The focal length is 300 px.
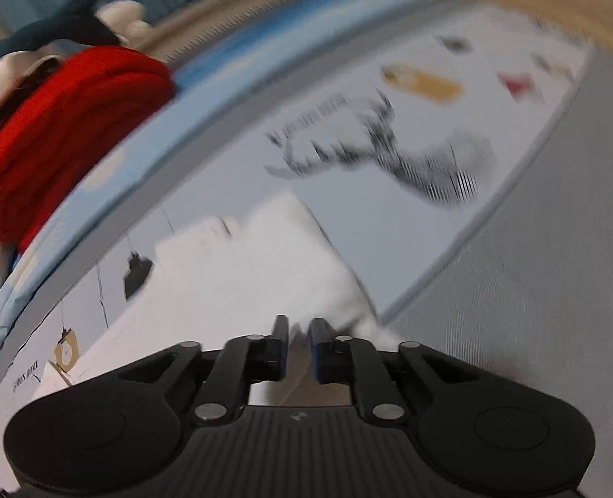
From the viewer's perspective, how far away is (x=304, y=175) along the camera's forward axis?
323 mm

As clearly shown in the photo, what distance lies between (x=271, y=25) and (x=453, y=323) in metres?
1.03

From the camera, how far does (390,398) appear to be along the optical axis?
2.42 inches

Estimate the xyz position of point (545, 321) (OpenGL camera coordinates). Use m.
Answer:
(0.172, -0.051, -0.163)

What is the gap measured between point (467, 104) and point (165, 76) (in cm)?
64.4

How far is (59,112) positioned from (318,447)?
0.71 metres

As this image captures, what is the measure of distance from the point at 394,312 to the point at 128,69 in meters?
0.70

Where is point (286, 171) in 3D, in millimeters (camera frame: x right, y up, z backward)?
(-23, 88, -338)

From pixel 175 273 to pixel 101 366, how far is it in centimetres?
14.7

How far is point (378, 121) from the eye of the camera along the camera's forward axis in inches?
13.40

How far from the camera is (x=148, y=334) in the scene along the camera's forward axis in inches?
10.62

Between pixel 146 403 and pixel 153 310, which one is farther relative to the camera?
pixel 153 310

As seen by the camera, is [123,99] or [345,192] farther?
[123,99]

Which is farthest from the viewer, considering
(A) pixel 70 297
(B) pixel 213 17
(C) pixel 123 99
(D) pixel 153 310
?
(B) pixel 213 17

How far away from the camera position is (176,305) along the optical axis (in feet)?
0.92

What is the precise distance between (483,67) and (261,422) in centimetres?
52.6

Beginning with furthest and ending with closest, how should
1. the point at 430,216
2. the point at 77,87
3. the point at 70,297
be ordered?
the point at 77,87 > the point at 70,297 > the point at 430,216

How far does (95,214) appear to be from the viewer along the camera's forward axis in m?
0.44

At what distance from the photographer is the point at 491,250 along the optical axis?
0.21m

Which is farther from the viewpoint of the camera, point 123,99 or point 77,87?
point 123,99

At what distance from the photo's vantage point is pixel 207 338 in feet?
0.79

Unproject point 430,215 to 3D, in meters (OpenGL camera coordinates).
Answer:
(0.107, 0.029, -0.245)

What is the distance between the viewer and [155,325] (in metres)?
0.27
